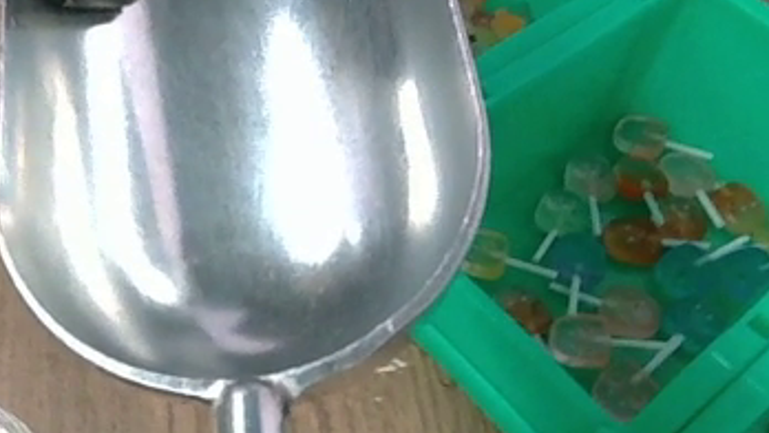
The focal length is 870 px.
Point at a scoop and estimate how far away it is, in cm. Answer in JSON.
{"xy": [241, 160], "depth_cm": 12.2}
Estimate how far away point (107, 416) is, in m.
0.31
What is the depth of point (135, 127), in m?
0.12
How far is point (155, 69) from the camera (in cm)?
12.9
